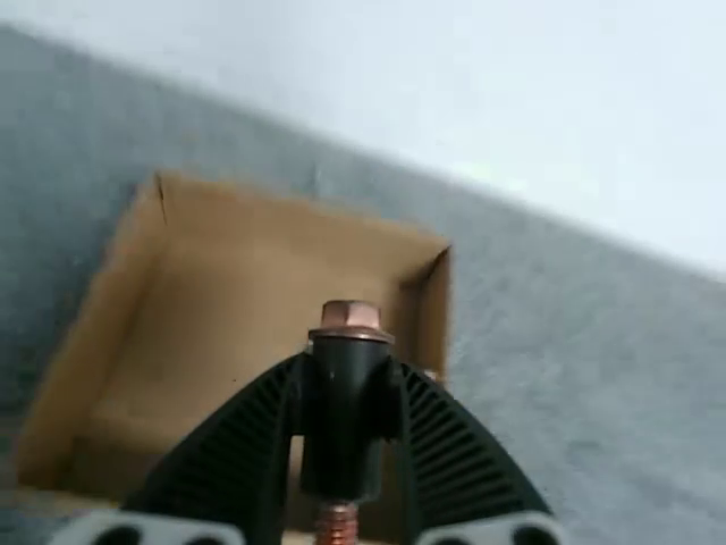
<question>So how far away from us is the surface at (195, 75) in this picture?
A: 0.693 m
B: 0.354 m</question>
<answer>B</answer>
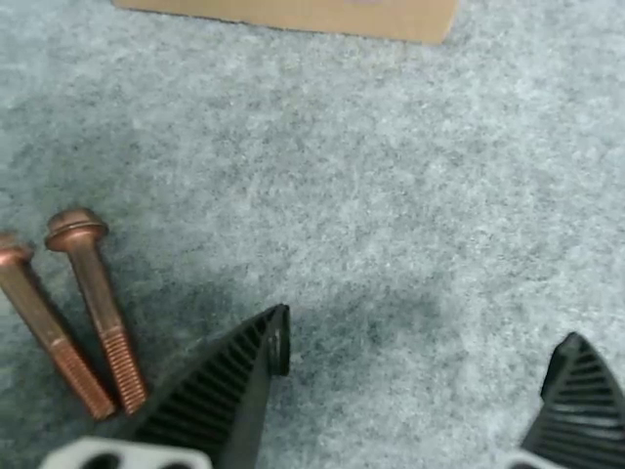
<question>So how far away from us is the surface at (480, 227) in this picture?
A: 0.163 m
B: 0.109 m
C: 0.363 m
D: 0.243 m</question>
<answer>A</answer>
